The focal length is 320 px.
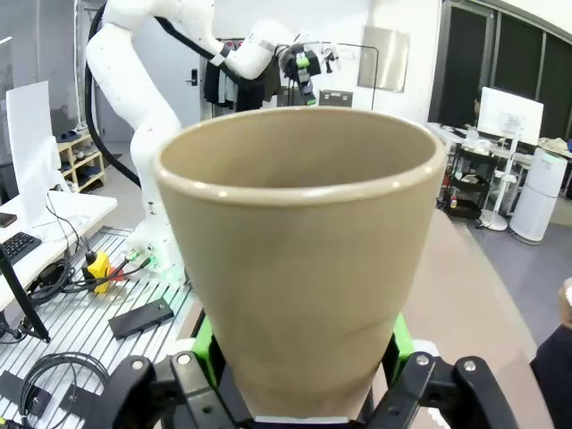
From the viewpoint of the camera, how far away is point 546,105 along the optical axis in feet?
11.573

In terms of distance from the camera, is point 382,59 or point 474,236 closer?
point 474,236

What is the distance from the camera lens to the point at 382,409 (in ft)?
0.250

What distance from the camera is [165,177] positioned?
0.064m

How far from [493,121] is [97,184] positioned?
4.180 meters

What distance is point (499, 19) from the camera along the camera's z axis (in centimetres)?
309.2

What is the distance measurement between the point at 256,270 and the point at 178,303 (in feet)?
2.389

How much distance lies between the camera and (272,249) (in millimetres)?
60

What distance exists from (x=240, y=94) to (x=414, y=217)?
13.303 feet

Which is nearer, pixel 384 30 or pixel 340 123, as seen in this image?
pixel 340 123

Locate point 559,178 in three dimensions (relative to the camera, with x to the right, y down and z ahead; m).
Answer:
(2.448, -0.405, 2.101)

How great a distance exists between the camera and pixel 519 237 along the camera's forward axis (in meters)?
2.546

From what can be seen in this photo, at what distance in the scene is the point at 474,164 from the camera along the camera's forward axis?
2.767 meters

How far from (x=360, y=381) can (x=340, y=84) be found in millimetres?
4212

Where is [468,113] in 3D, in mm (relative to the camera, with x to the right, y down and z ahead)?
(2580, -1552, 3845)

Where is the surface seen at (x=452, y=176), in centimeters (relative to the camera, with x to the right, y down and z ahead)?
(152.8, -43.1, 265.8)

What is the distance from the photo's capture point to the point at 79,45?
2.527 m

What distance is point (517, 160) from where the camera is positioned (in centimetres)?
256.4

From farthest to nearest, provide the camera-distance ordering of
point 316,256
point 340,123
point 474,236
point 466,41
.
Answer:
point 466,41 > point 474,236 > point 340,123 > point 316,256

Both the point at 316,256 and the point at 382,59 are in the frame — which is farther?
the point at 382,59

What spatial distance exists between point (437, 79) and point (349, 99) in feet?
4.136

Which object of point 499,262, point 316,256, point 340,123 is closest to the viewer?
point 316,256

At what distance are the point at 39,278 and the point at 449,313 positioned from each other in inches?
40.19
